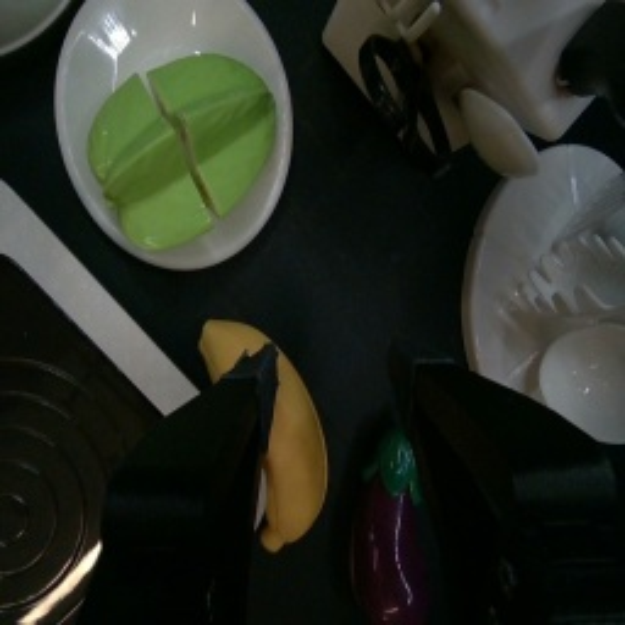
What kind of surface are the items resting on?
A dark, plain surface
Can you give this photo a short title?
Gripper over toy food and dishes
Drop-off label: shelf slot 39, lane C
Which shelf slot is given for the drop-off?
Slot 39
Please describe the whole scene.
A black gripper reaches over a dark surface holding food-like items and pale dishes. A white oval bowl with split green pieces is at the upper left, and a yellow banana and a purple eggplant are near the gripper. There is a dark panel with circular rings on the left, and pale utensils and a dish on the right.
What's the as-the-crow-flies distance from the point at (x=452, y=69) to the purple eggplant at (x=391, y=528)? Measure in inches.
5.9 inches
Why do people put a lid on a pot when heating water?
A lid keeps heat in, so the water boils faster.
